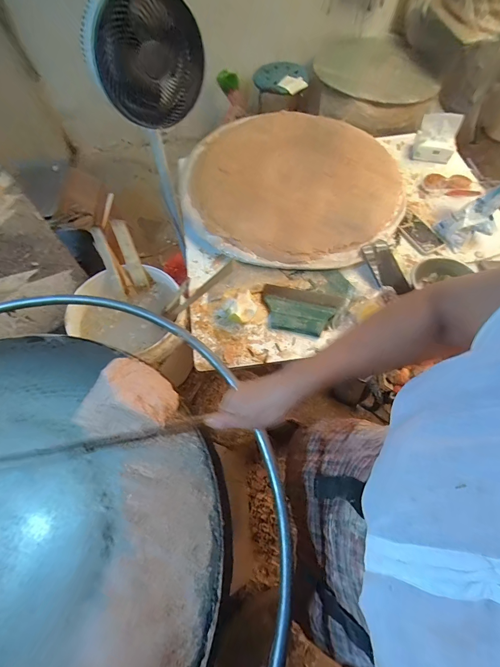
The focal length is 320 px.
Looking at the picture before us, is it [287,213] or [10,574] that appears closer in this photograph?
[10,574]

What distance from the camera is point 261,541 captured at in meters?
1.137

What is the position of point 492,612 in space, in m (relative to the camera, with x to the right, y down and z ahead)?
(0.139, 0.159, 0.182)

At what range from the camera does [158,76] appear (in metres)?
0.830

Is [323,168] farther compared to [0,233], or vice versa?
[323,168]

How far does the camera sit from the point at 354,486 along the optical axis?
1.309 feet

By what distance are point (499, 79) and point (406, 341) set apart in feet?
7.192

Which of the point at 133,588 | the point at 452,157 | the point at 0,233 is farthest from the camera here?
the point at 452,157

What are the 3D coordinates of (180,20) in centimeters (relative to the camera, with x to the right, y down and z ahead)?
(-17.5, -78.7, 80.3)

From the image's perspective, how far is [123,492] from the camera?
0.443 metres

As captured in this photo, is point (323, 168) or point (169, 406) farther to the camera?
point (323, 168)

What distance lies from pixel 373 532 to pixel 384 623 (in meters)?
0.056

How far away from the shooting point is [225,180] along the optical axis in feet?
3.078

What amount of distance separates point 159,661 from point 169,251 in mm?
1674

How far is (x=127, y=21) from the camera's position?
74.3cm

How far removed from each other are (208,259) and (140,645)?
0.773 m

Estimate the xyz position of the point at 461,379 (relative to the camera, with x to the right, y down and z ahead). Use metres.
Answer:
(0.175, 0.038, 0.264)

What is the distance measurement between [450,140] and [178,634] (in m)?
1.350

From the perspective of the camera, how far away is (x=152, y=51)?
79.6cm

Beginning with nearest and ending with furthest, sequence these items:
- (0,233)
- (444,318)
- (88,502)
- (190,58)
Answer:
1. (444,318)
2. (88,502)
3. (0,233)
4. (190,58)

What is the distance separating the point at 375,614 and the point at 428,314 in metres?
0.280

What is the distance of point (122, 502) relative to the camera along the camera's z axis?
43.8cm

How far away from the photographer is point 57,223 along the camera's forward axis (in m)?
1.088
